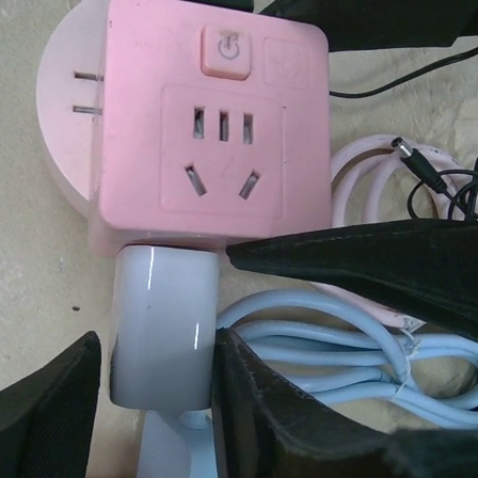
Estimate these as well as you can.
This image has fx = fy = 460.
To give the pink cube-shaped socket more sideways clearance from the black plug at (415,160), which way should the pink cube-shaped socket be slid in the image, left or right?
[A] left [B] right
[A]
If this photo were printed on thin paper and held up to a light, would the black plug at (415,160) look to the left or right of the pink cube-shaped socket when seen from the front?
[A] left [B] right
[B]
A rangefinder aimed at the pink cube-shaped socket accidentally measured the black plug at (415,160) instead. Is the resulting reading for the pink cube-shaped socket too low or too high?
[A] too low [B] too high
[B]
When painting this scene from back to front, would the black plug at (415,160) be painted before the pink cube-shaped socket?
[A] yes [B] no
[A]
If this photo were flipped upside down, would the white cylindrical plug at (166,277) appear above the pink cube-shaped socket?
[A] no [B] yes
[B]
